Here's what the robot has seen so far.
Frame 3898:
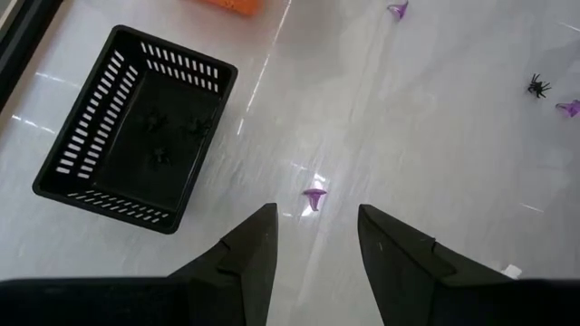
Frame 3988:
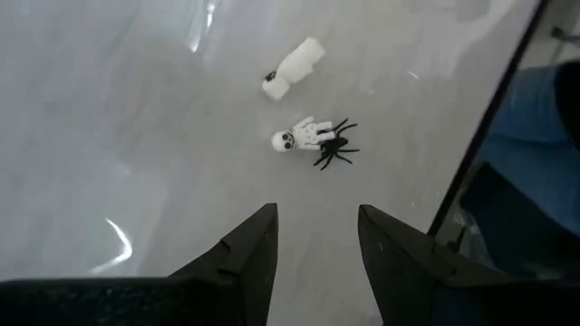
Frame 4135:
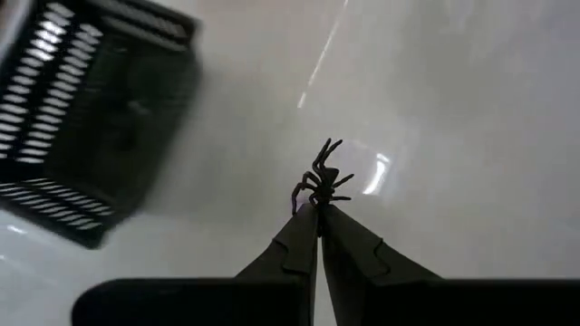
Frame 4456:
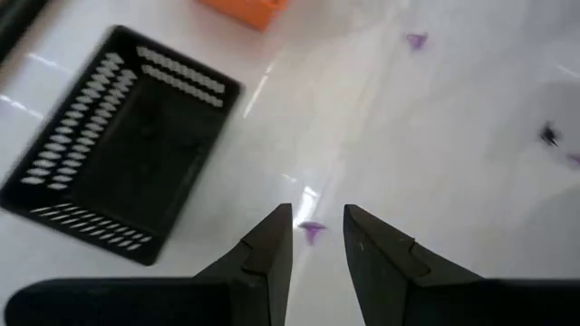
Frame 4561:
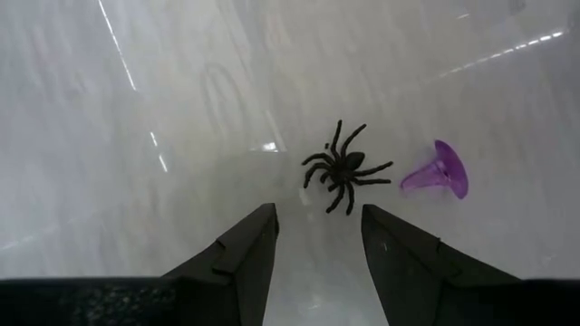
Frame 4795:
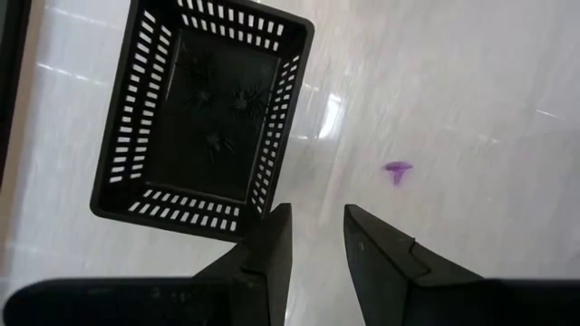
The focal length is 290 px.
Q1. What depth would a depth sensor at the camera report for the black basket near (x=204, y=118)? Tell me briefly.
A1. Depth: 236 mm.

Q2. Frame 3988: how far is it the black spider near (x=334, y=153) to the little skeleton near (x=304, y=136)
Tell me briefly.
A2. 26 mm

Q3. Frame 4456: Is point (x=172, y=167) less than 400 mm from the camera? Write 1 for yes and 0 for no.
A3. 1

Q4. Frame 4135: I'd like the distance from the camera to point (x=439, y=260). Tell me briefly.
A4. Depth: 215 mm.

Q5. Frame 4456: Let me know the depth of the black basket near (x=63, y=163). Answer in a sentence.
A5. I'd say 228 mm.

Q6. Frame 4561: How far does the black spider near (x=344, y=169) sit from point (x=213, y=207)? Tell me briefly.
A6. About 49 mm apart.

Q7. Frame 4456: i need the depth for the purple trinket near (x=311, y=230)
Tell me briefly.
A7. About 286 mm from the camera.

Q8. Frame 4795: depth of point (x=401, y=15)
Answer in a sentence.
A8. Point (x=401, y=15) sits about 253 mm away.

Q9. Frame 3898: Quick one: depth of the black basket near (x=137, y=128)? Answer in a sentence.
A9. That's 288 mm.

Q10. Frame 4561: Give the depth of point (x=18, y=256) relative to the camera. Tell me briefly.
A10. Roughly 94 mm.

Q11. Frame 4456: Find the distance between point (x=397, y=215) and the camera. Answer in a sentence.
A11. I'd say 307 mm.

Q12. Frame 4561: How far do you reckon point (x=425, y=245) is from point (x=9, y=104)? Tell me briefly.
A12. About 135 mm, straight-line.

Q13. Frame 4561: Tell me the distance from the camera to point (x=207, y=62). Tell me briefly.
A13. Estimated at 105 mm.

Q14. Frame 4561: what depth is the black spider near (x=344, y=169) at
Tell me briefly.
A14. 108 mm or so.

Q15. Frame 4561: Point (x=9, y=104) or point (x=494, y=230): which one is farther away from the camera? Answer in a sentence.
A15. I think point (x=494, y=230).

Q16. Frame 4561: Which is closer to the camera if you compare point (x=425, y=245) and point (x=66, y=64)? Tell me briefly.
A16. point (x=425, y=245)

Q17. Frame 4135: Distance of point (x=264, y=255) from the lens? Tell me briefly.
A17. Close to 68 mm.

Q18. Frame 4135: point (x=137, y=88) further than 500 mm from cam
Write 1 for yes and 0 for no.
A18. 0

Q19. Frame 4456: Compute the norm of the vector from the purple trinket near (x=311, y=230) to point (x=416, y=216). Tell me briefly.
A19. Around 117 mm.

